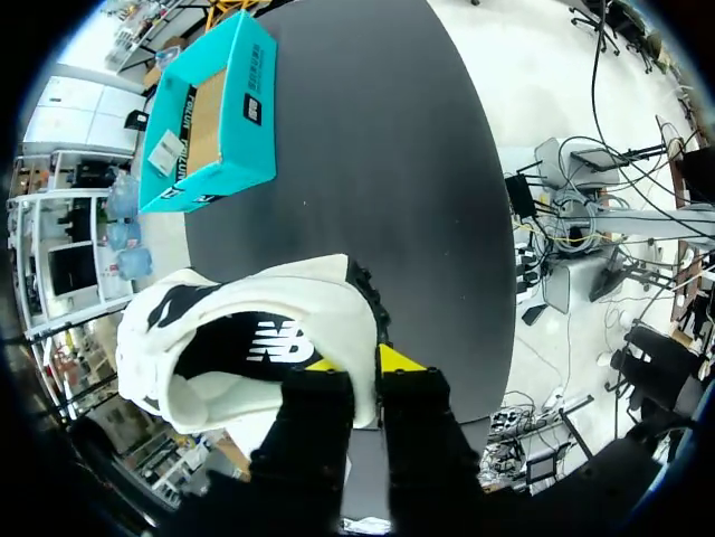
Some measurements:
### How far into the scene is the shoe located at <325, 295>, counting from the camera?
approximately 11.6 centimeters

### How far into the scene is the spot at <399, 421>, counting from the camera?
approximately 6.3 centimeters

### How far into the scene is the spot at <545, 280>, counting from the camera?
approximately 87.7 centimeters

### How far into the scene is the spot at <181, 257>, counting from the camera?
approximately 56.7 centimeters

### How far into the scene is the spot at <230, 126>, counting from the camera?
approximately 26.8 centimeters

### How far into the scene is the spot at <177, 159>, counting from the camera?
approximately 40.3 centimeters

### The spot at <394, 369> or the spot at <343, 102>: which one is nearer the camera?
the spot at <394, 369>

